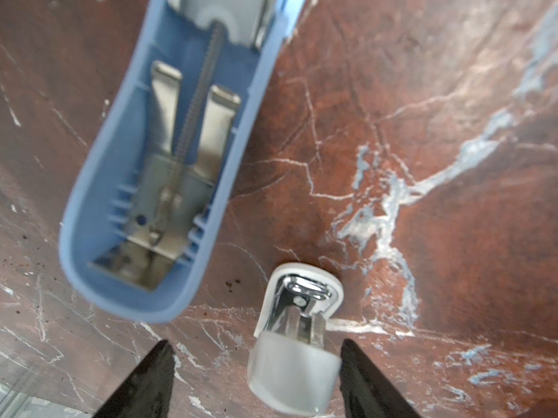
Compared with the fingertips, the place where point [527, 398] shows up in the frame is lower.
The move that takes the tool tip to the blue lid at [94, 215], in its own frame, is 3.2cm left, 6.2cm up and 1.4cm back.
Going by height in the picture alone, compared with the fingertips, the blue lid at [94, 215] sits higher.
